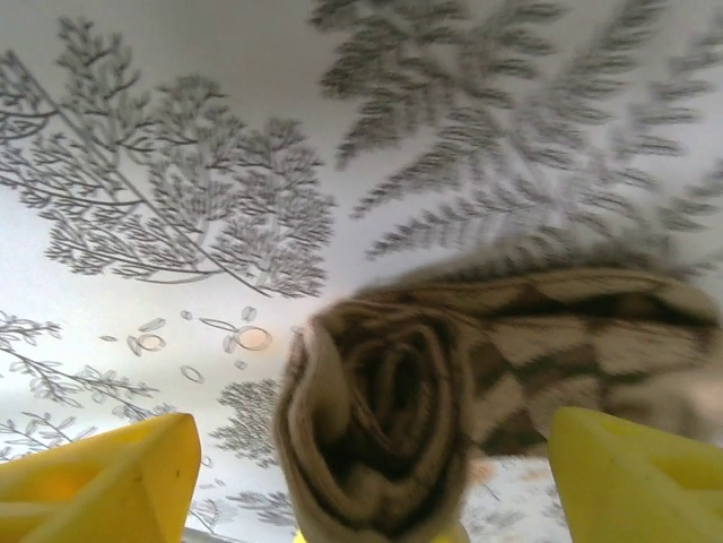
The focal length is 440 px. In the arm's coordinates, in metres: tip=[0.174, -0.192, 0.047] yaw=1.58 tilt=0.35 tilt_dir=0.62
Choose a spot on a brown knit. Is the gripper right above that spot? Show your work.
Brown knit: pixel (430, 364)
Where the gripper would land: (352, 346)
Error right in the picture ~ 0.018 m
Error up in the picture ~ -0.001 m
Picture right, in the arm's axes = (cos(yaw), sin(yaw)) = (cos(1.58), sin(1.58)) = (-0.009, 1.000)
Picture up, in the arm's axes = (-sin(yaw), cos(yaw)) = (-1.000, -0.009)
Move = error right * picture right + error up * picture up = 0.018 * (-0.009, 1.000) + (-0.001) * (-1.000, -0.009) = (0.001, 0.018) m
Target = tip + move = (0.174, -0.192) + (0.001, 0.018) = (0.175, -0.174) m
Distance to move = sqrt(0.001**2 + 0.018**2) = 0.018 m
Lined up (within 0.02 m)? 0.018 < 0.02, so yes
